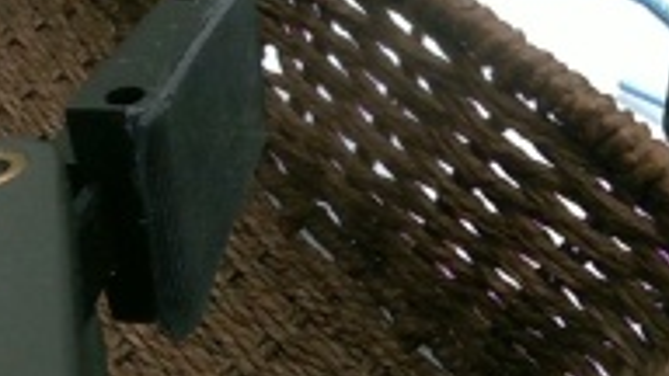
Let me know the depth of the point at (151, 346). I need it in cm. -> Around 22.3 cm
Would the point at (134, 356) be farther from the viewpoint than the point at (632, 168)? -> Yes
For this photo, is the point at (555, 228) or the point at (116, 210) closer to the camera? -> The point at (116, 210)
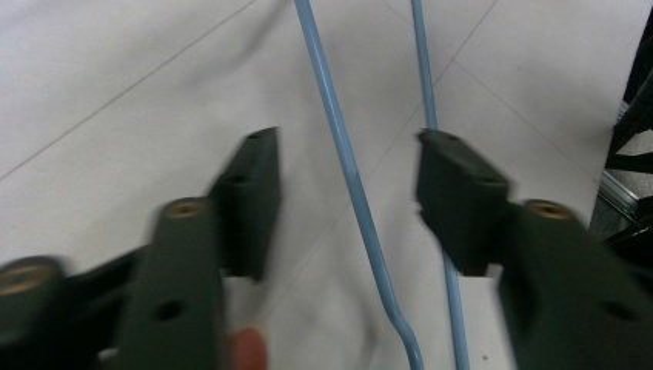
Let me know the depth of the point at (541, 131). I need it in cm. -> Around 18.4 cm
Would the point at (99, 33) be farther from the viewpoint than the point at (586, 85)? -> No
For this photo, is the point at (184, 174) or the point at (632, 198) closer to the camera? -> The point at (184, 174)
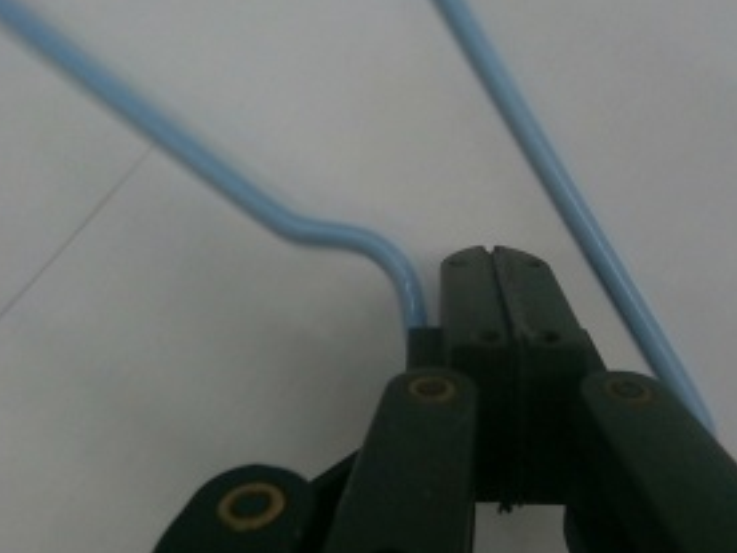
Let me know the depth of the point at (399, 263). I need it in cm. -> Around 11.4 cm
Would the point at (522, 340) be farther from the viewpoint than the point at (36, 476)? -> No
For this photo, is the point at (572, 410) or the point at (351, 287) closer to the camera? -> The point at (572, 410)
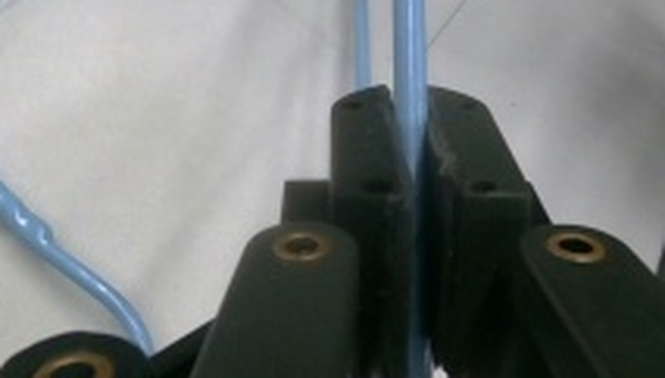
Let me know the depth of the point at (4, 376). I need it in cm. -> Around 6.2 cm
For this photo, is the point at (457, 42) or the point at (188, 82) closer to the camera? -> The point at (188, 82)
